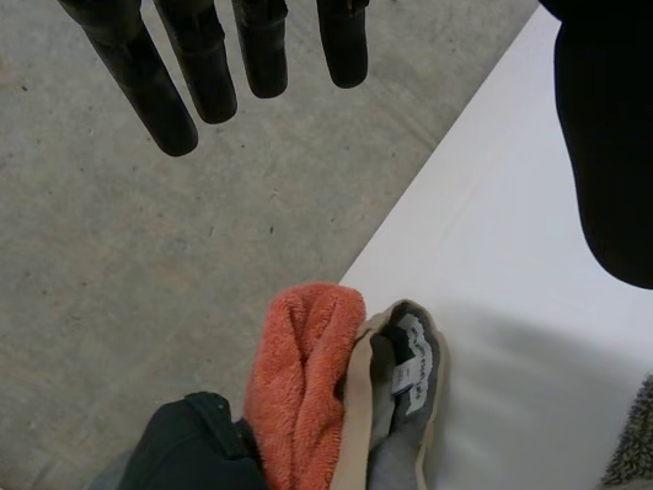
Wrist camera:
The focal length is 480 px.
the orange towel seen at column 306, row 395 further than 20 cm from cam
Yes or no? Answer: yes
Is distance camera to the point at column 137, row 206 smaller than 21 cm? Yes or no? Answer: no
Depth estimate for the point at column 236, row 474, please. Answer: Close to 23.3 cm.
